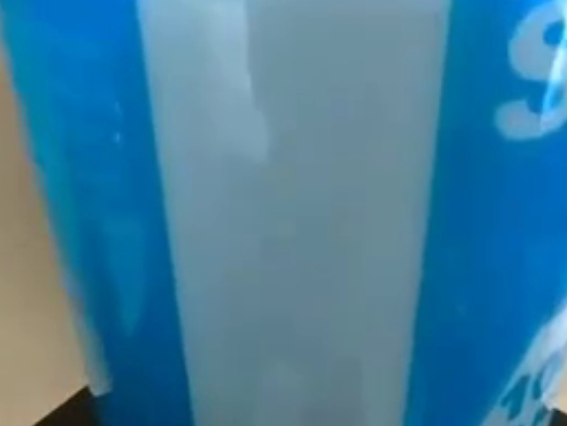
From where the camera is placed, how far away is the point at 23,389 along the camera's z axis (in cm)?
11.8

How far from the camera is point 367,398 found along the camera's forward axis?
6.2 centimetres

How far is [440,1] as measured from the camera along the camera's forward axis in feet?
0.160

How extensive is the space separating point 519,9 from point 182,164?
1.01 inches

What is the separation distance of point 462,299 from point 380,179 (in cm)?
1.3

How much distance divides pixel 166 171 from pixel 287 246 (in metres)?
0.011

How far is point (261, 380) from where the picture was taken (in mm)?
61

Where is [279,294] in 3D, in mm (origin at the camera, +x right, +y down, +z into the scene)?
(0, 7, 58)

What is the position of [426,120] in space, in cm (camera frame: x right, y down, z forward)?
(1.0, -0.6, 5.2)

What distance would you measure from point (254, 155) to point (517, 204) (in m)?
0.020

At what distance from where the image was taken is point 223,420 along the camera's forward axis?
0.207 feet

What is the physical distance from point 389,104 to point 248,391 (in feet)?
0.090

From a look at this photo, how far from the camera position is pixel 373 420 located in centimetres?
6.3

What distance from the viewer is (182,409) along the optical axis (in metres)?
0.063

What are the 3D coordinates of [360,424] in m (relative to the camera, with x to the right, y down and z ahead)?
(0.007, 0.019, 0.063)

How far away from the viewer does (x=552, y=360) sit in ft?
0.206

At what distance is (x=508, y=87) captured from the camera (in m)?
0.051
